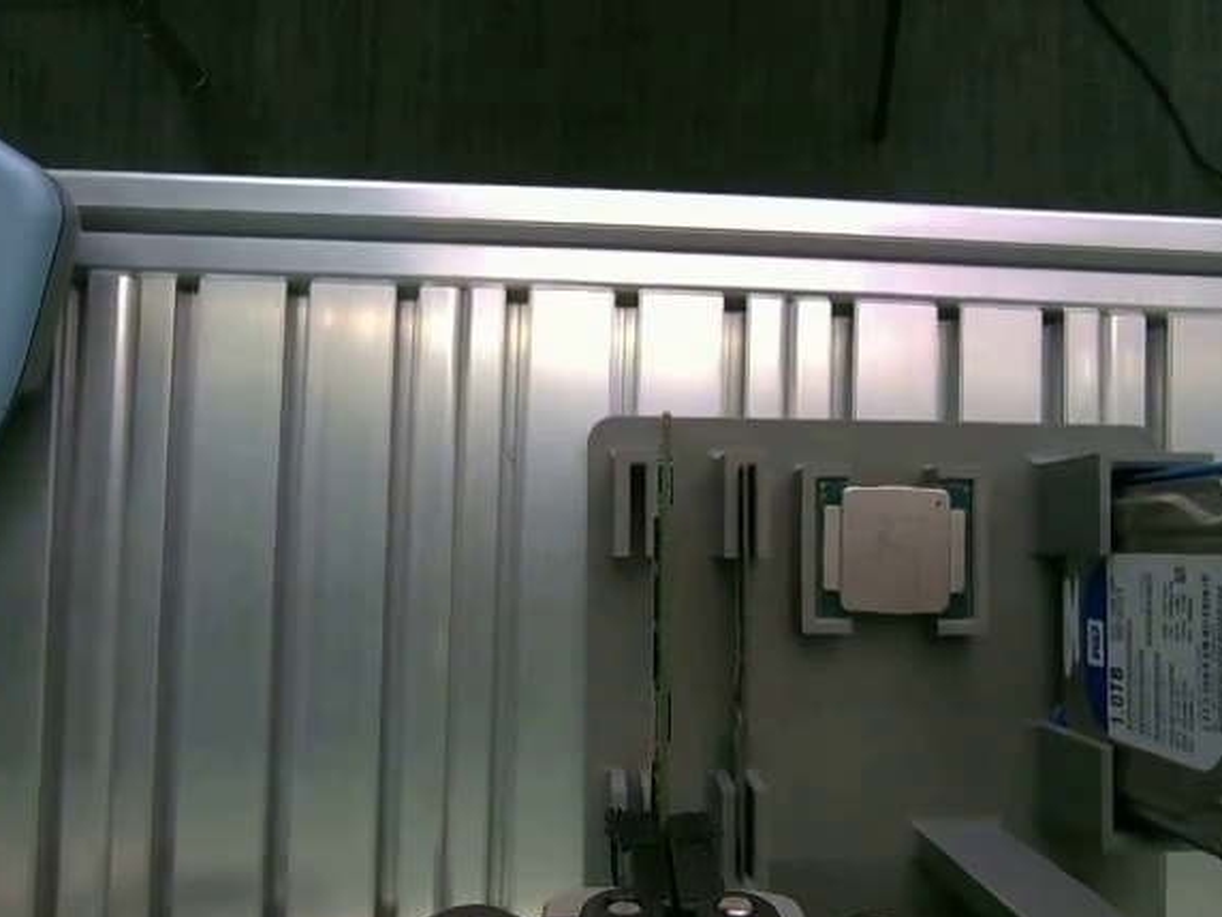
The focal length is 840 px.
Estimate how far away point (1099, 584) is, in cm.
27.4
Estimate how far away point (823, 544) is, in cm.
28.9
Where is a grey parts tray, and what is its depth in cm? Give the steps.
Pixel: (885, 721)
Opposite edges: (905, 900), (913, 423)
Size in pixels = sqrt((913 - 905)^2 + (900 - 423)^2) = 477 px
True size ≈ 17.0 cm
Depth = focal length * true size / size in pixels = 840 * 17.0 / 477 = 29.9 cm
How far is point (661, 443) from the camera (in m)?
0.288
